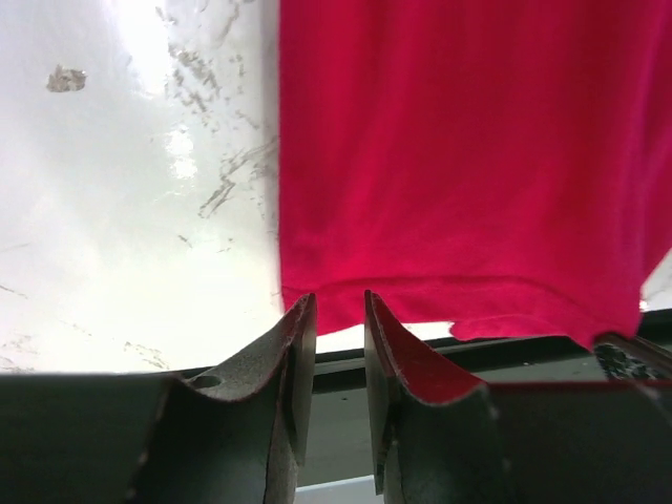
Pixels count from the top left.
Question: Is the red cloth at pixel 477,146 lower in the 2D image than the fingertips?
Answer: no

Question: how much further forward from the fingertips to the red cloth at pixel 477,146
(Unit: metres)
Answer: 0.045

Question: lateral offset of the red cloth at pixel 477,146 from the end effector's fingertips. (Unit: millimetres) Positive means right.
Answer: +51

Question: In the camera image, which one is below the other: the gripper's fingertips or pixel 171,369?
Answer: pixel 171,369

